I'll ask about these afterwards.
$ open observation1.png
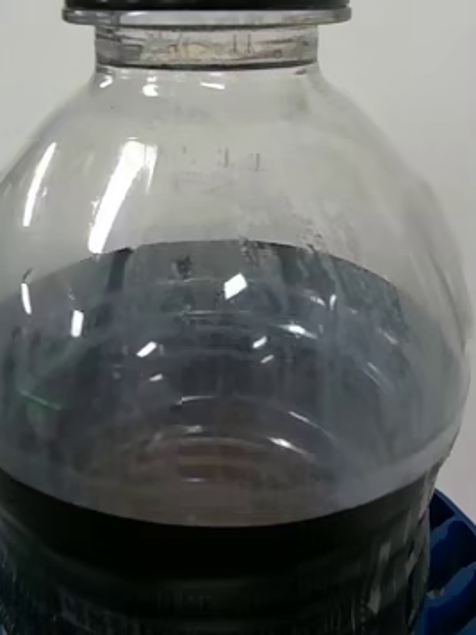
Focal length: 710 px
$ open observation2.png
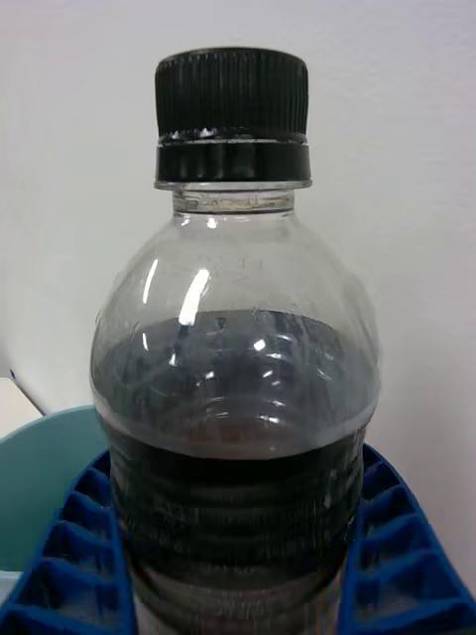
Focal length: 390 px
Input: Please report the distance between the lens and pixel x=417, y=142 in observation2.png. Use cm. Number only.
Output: 18.0
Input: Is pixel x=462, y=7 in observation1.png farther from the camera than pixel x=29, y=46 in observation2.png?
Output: no
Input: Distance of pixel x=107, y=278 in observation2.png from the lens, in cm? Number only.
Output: 40.2
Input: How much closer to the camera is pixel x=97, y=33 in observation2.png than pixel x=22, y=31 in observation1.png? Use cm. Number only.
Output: 26.7
